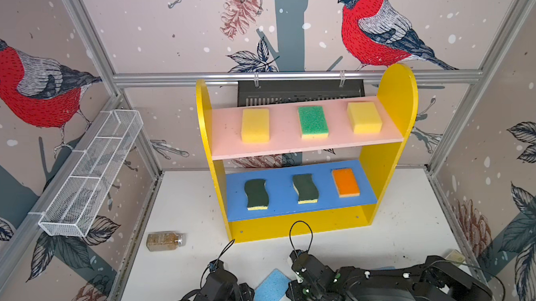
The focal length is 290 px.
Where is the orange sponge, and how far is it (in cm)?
(347, 185), 96.7 cm
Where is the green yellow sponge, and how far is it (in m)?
(313, 126), 0.739 m
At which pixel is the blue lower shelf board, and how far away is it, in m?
(279, 186), 0.979 m
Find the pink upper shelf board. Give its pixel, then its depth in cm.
(284, 129), 75.8 cm
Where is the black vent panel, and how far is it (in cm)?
(250, 93), 95.6 cm
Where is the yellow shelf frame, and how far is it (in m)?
(403, 99), 0.685 m
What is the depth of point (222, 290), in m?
0.638
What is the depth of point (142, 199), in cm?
118.6
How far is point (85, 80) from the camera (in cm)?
84.9
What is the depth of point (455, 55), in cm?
90.9
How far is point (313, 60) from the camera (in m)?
0.945
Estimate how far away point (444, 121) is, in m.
1.103
